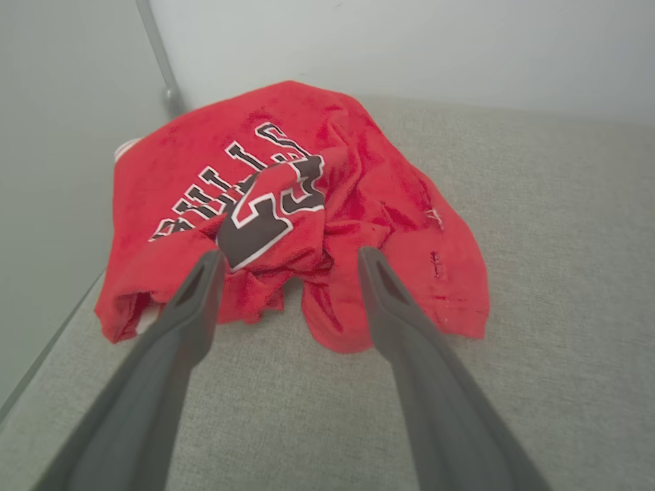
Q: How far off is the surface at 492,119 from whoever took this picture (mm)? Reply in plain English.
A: Along the camera's viewing axis, the surface at 492,119 is 358 millimetres out.
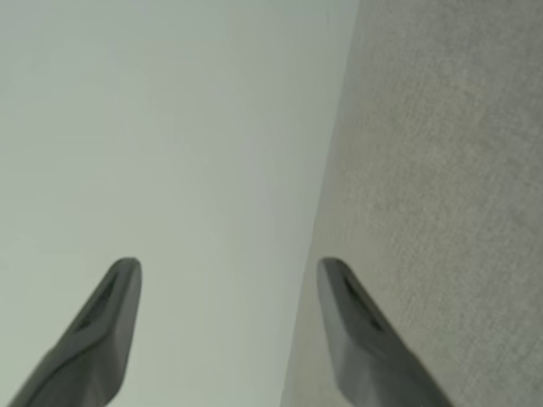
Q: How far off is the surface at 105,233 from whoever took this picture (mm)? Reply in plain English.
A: Along the camera's viewing axis, the surface at 105,233 is 654 millimetres out.
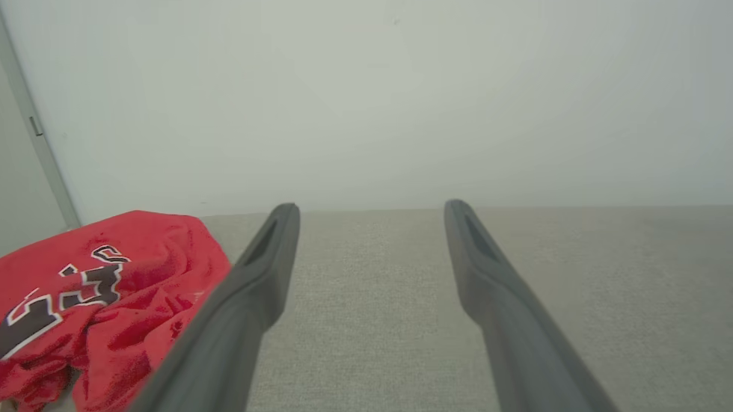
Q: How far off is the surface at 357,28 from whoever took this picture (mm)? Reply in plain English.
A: Along the camera's viewing axis, the surface at 357,28 is 573 millimetres out.
